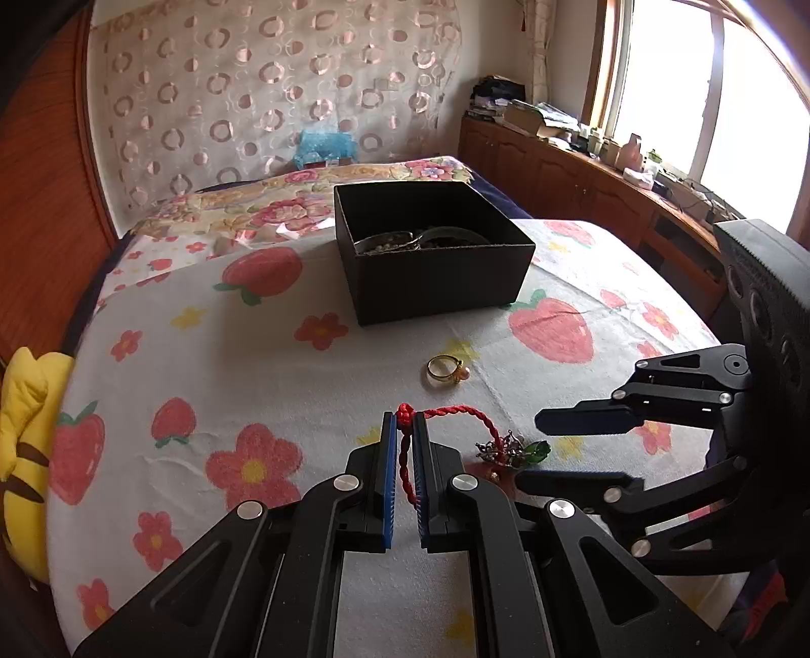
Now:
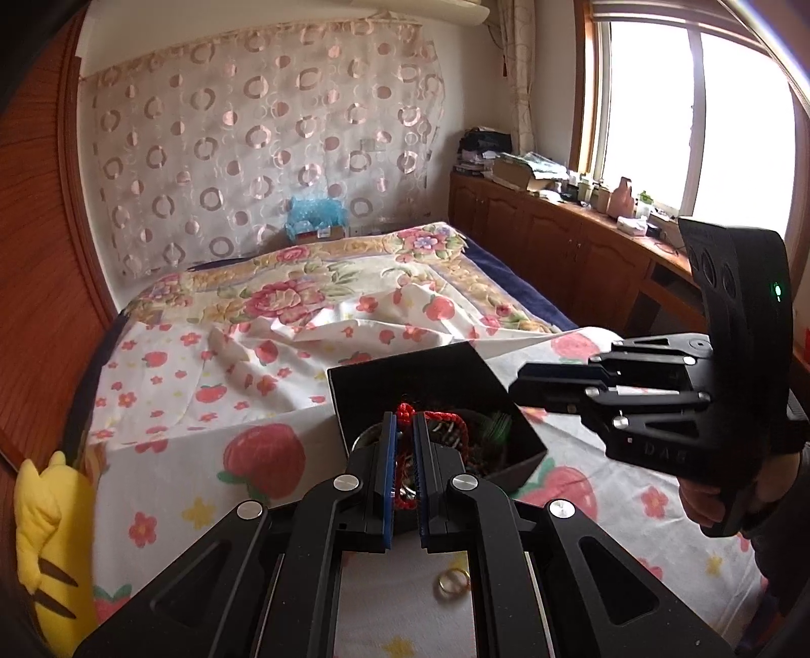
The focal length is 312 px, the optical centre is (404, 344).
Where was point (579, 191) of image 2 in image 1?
[589, 143]
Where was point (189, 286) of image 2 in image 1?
[196, 205]
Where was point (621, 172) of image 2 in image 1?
[632, 130]
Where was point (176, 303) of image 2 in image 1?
[184, 219]
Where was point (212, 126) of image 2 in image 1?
[226, 62]
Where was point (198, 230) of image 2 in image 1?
[207, 161]
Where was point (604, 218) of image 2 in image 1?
[611, 169]
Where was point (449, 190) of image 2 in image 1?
[460, 132]
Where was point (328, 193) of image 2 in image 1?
[338, 128]
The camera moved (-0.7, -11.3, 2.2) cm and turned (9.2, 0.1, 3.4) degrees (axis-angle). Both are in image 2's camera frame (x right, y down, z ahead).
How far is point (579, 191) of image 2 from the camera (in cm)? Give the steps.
Same point in image 1: (589, 143)
Lens distortion: too large to triangulate
Estimated depth ≈ 140.1 cm
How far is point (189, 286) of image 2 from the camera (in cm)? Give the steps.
Same point in image 1: (196, 205)
Lens distortion: too large to triangulate
Estimated depth ≈ 95.9 cm
